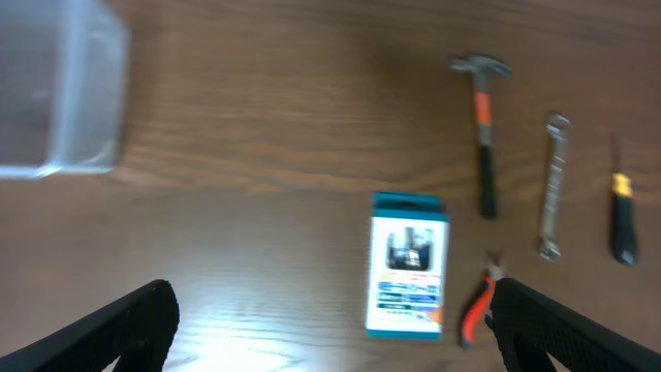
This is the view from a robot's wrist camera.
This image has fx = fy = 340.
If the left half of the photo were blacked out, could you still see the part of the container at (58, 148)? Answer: no
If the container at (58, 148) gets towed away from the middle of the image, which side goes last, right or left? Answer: right
